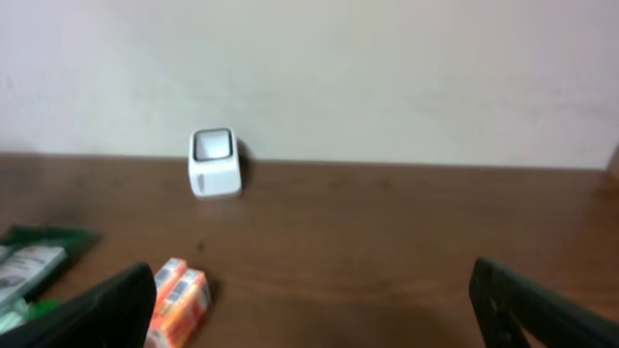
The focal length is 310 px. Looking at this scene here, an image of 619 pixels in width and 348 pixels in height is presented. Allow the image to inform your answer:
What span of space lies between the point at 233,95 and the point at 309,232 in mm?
322

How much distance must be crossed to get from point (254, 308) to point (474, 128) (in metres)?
0.530

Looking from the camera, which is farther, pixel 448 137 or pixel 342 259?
pixel 448 137

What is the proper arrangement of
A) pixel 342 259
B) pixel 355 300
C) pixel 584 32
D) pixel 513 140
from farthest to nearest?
pixel 513 140
pixel 584 32
pixel 342 259
pixel 355 300

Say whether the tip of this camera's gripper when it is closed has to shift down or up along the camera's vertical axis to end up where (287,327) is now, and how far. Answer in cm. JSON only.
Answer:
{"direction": "down", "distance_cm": 14.2}

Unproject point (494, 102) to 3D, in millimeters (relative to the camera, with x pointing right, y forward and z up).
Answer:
(359, 594, 133)

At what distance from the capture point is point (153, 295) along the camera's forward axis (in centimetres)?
9.5

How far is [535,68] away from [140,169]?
79.2cm

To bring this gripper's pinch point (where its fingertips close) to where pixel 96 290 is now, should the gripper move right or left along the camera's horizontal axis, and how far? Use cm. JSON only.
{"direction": "left", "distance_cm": 5.0}

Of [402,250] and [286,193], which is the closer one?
[402,250]

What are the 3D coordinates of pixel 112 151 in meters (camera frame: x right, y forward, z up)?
(-0.449, 0.722, 0.049)

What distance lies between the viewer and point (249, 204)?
55.6 cm

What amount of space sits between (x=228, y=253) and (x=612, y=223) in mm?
607

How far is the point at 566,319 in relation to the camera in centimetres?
6.1

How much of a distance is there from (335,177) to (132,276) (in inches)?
21.85

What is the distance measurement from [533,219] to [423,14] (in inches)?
15.27

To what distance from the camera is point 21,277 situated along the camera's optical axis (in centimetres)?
38.5

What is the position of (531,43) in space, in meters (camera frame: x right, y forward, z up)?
(0.389, 0.537, 0.224)

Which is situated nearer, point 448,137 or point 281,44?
point 281,44

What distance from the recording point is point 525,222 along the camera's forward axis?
503 millimetres

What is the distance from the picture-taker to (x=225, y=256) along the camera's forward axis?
0.452 m

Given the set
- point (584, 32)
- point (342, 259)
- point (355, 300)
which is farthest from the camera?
point (584, 32)

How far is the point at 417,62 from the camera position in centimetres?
56.9

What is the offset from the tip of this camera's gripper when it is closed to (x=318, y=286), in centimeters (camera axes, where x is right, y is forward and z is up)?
(1.6, 31.0, -11.3)

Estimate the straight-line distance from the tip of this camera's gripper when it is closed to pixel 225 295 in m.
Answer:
0.339

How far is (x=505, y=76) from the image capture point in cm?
56.8

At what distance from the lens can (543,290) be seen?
70 mm
